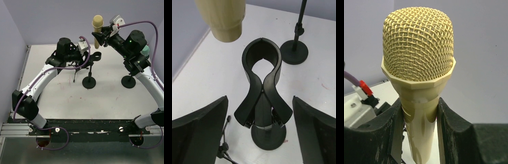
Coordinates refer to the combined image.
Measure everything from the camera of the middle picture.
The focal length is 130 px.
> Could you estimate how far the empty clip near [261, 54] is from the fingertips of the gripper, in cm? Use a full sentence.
The gap between the jaw tips and the empty clip near [261, 54] is about 5.4 cm.
